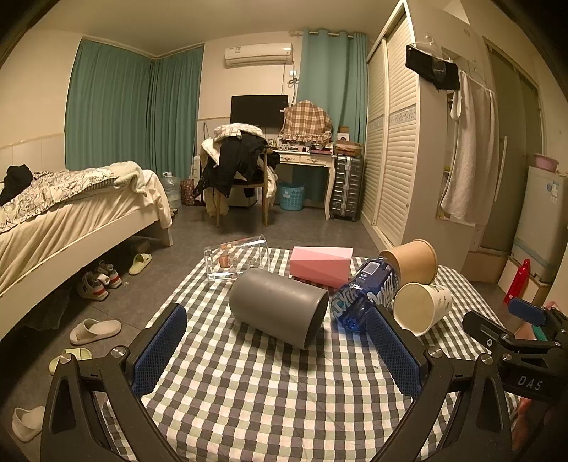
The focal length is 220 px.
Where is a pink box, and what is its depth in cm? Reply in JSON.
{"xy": [321, 266], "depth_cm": 32.7}
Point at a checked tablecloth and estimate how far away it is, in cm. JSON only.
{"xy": [248, 391], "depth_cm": 17.1}
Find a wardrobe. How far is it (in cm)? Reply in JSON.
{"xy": [390, 142], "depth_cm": 155.0}
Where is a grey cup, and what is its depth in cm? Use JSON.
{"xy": [277, 307], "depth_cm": 21.3}
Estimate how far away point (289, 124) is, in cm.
228.0
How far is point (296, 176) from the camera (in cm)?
260.6
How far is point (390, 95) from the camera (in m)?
1.397
